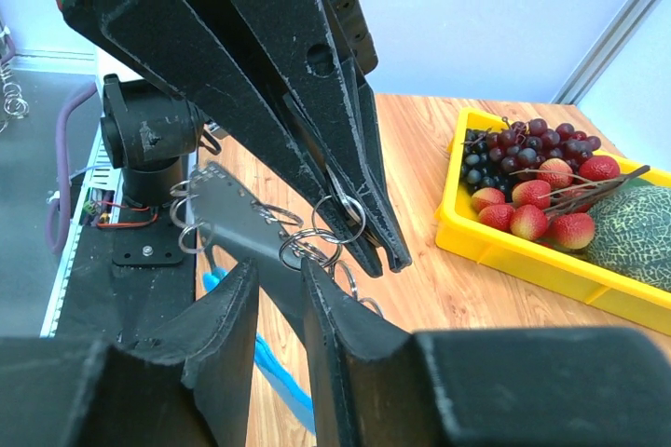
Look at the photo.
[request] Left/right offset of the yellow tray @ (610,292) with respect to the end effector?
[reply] Right: 35.3 cm
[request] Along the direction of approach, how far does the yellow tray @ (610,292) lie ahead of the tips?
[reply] Approx. 13.1 cm
